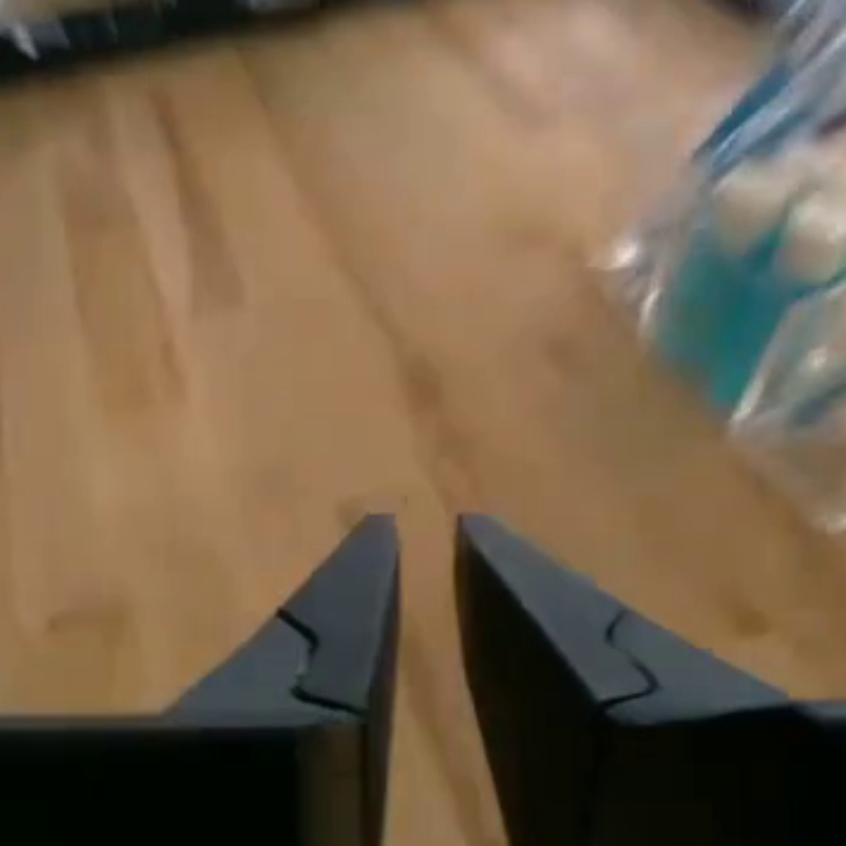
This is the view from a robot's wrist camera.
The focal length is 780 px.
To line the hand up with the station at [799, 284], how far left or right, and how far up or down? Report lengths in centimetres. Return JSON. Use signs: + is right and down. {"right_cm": 14.8, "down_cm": -0.3}
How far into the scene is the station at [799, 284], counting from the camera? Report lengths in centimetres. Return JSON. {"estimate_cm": 28.2}
